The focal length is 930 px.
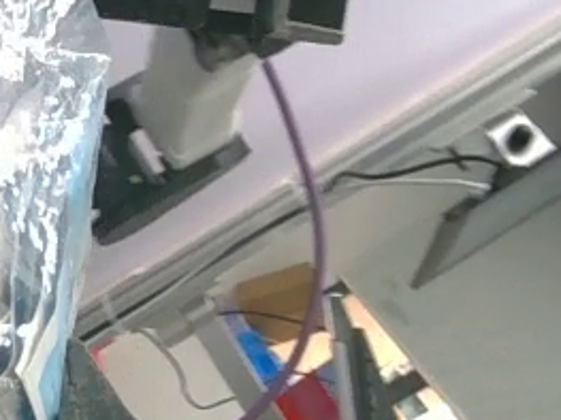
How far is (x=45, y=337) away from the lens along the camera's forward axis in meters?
0.108

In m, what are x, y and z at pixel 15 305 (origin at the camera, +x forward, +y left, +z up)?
(0.107, 0.031, -0.011)

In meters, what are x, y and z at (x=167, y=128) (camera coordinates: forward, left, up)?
(0.590, 0.073, 0.052)

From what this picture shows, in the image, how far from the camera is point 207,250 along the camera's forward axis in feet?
2.896

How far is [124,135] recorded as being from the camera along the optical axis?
63.5 centimetres

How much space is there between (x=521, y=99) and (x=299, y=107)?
198mm

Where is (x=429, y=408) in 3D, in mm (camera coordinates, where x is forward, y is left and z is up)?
(3636, -524, -735)

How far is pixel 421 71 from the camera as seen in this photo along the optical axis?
35.67 inches

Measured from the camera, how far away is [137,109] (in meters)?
0.616

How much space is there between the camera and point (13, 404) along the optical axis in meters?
0.102

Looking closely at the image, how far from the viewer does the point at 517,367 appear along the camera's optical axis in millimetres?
3619

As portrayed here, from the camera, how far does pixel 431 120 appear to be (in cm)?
88.2

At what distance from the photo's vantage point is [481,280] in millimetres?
4073
